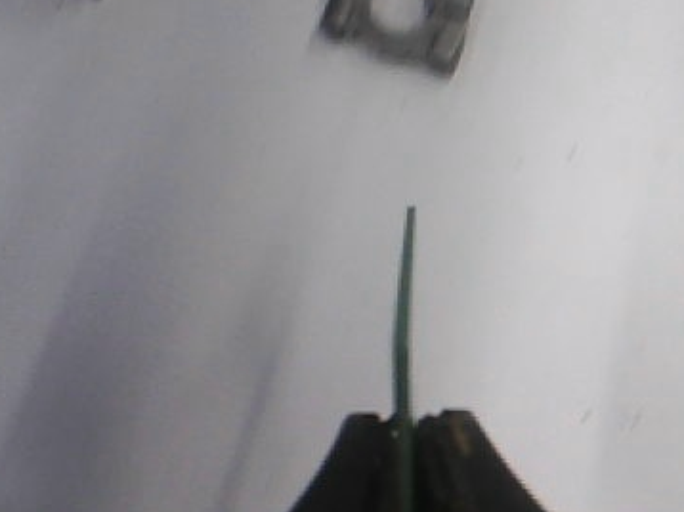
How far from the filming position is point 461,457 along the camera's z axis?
10.5cm

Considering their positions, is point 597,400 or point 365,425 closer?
point 365,425

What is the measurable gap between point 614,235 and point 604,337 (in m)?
0.037

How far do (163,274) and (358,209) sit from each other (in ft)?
0.237

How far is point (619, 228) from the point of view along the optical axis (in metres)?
0.330

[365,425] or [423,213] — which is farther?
[423,213]

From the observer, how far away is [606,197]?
333 millimetres

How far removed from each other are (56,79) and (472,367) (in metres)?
0.187

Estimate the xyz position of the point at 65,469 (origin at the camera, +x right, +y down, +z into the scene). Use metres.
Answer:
(-0.090, 0.070, 0.315)

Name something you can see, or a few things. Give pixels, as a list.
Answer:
- board (404, 316)

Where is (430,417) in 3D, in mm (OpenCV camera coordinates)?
(11, 21, 120)

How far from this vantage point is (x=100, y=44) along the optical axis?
1.184 ft

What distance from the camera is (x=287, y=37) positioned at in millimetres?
359

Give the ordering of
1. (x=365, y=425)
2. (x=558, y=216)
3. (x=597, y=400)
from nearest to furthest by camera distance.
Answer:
1. (x=365, y=425)
2. (x=597, y=400)
3. (x=558, y=216)

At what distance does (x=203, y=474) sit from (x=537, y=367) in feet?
0.385

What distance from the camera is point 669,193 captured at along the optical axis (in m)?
0.332

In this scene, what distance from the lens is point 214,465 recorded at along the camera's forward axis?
1.025ft

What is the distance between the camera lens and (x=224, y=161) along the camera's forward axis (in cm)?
34.5
